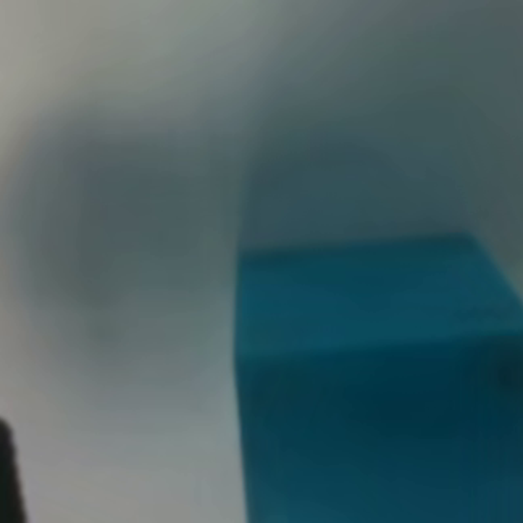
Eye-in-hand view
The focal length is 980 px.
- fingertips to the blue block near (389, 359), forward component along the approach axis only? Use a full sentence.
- The along-axis distance from the fingertips to the blue block near (389, 359) works out to 0.8 centimetres.
